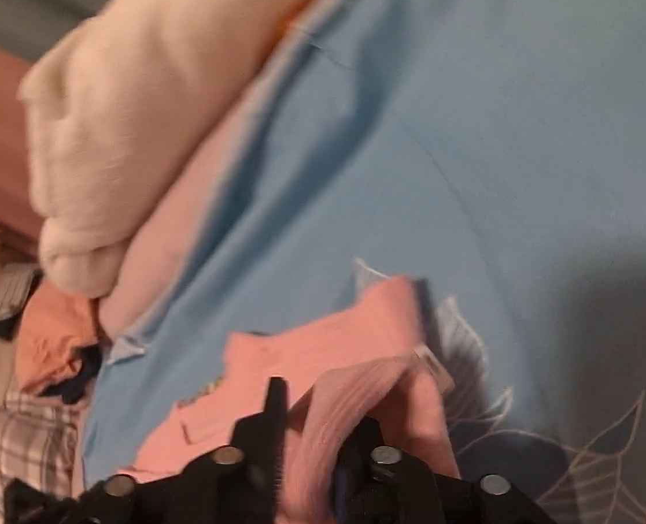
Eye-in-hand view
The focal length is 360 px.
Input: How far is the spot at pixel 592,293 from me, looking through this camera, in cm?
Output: Around 9.5 cm.
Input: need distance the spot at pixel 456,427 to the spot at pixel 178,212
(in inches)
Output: Around 10.7 in.
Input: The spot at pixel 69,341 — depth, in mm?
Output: Around 442 mm.
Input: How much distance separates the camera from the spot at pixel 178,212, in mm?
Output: Around 291 mm.
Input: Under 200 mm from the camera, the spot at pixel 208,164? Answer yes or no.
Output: No.
